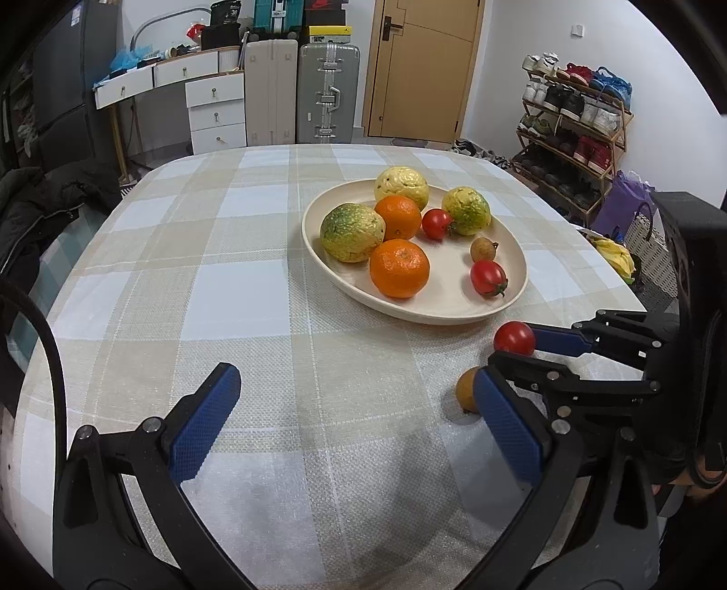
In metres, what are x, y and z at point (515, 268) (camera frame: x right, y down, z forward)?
(0.139, -0.014, 0.216)

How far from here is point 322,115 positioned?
138.9 centimetres

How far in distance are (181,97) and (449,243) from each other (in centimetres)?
208.3

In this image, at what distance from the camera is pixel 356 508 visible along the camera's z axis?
10.0cm

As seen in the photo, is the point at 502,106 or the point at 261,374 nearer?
the point at 261,374

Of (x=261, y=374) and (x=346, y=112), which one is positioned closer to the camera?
(x=261, y=374)

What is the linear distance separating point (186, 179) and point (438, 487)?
17.37 inches

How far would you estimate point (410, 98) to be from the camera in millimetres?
1865

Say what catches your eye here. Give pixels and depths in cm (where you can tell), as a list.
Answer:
- red tomato (515, 338): 15.2 cm
- brown round fruit (467, 390)
- checked tablecloth (227, 282): 19.7 cm
- cream plate (455, 313)
- shoe rack (572, 132): 102.3 cm

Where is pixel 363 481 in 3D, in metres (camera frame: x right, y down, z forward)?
(0.003, 0.096, 0.111)

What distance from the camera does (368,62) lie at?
1581 mm

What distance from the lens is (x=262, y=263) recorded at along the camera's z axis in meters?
0.215

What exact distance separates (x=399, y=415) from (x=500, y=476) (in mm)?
72

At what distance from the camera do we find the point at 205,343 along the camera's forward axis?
0.156m

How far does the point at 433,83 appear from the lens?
179.3 centimetres

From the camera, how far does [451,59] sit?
1.640 m

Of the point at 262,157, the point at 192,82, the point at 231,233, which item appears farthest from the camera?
the point at 192,82

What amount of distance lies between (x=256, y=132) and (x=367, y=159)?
52.52 inches
